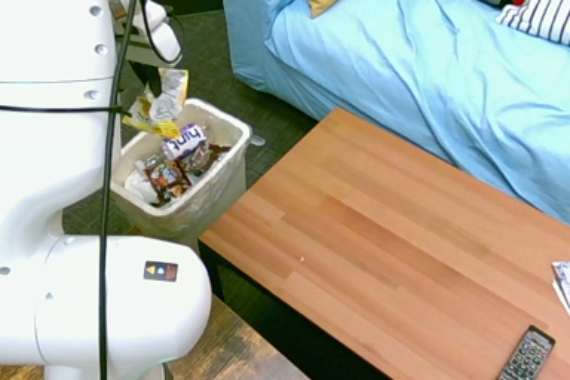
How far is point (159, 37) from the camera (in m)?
0.991
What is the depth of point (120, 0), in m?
0.872
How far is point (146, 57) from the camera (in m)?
1.046
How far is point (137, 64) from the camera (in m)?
1.098
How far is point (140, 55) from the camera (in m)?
1.054
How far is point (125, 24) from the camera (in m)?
0.978
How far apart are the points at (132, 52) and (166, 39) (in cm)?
9.6
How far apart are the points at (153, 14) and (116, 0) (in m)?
0.114
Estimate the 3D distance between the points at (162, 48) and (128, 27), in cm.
6.6
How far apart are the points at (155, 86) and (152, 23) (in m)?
0.183
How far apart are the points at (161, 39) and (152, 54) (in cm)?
4.7
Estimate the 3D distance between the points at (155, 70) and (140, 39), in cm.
10.2
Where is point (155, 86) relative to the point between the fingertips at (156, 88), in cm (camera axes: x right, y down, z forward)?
0.1, -0.1, -1.7
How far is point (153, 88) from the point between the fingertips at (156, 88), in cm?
1.9
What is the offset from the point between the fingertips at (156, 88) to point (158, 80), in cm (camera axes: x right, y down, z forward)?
0.6, -1.3, -1.6
